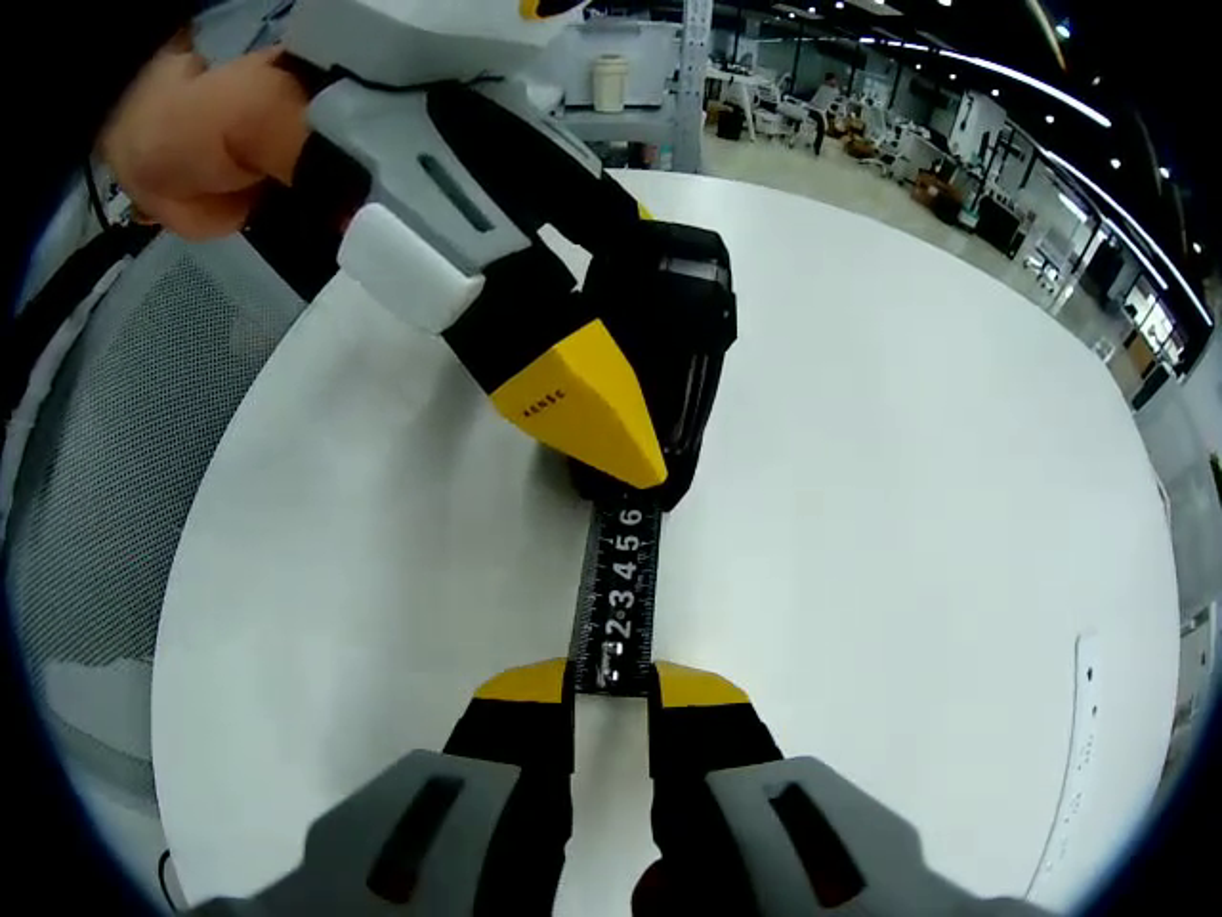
Does a 5.9 centimetres opening suffice to grasp the tape measure at x=613, y=625 across its width? (yes/no) yes
How far does the tape measure at x=613, y=625 lie from the point of view of this shot? A rough figure will do. around 12 centimetres
